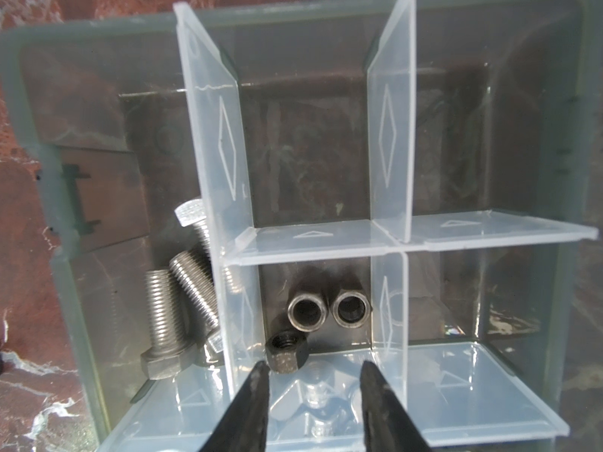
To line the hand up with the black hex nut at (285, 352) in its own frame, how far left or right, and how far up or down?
It's 1.5 cm left and 2.5 cm down in the gripper's frame.

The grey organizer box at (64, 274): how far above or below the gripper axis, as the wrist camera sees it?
3.0 cm up relative to the gripper axis.

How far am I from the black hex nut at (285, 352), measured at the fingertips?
4.1 cm from the fingertips.

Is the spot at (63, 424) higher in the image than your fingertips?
No.

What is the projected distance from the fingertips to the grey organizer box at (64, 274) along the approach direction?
Roughly 1.5 cm.

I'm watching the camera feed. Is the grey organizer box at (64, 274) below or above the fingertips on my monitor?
In the picture, the grey organizer box at (64, 274) is above the fingertips.

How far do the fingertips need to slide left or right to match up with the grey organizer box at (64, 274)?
Estimate: 9.6 cm left.

